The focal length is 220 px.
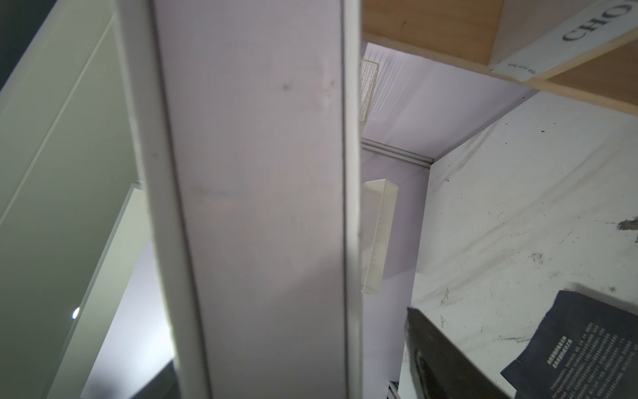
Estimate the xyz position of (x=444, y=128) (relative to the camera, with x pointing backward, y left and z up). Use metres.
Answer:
(-0.674, -0.390, 0.184)

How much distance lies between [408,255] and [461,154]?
361 mm

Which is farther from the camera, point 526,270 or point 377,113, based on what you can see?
point 377,113

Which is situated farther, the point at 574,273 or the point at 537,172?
the point at 537,172

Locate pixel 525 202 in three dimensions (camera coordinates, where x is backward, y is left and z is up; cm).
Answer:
(-41.4, -39.0, -1.5)

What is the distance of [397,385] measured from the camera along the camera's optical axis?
0.70m

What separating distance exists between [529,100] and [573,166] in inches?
7.30

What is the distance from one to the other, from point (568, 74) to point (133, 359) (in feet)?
3.66

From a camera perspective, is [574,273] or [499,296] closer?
[574,273]

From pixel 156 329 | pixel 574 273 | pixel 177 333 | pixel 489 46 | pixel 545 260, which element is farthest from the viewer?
pixel 156 329

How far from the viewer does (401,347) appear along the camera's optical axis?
2.413ft

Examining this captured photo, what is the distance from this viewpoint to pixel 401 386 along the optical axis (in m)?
0.66

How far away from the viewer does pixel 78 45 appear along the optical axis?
4.403 feet

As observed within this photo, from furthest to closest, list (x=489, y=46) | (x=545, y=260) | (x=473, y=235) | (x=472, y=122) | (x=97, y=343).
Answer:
(x=97, y=343) → (x=472, y=122) → (x=473, y=235) → (x=545, y=260) → (x=489, y=46)

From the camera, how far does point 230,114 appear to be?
0.05 meters

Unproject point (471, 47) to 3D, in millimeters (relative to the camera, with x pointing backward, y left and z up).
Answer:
(-197, -138, 120)

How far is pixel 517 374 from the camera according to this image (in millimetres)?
300

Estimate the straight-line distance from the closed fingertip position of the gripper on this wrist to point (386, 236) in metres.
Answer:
0.63

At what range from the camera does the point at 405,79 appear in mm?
556

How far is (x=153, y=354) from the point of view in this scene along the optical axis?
713 millimetres

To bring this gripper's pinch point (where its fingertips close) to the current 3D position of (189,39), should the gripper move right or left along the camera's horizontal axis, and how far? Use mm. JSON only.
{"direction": "left", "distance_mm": 28}

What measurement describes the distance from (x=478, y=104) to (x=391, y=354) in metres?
0.74

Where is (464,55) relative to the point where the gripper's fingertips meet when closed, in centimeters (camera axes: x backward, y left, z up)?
(-10.4, -13.3, 16.5)

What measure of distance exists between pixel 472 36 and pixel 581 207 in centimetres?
31.7

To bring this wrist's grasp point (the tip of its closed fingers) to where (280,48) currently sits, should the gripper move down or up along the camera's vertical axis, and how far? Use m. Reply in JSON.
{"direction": "up", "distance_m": 0.083}

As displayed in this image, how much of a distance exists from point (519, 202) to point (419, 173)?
0.46 m

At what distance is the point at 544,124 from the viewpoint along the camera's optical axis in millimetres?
415
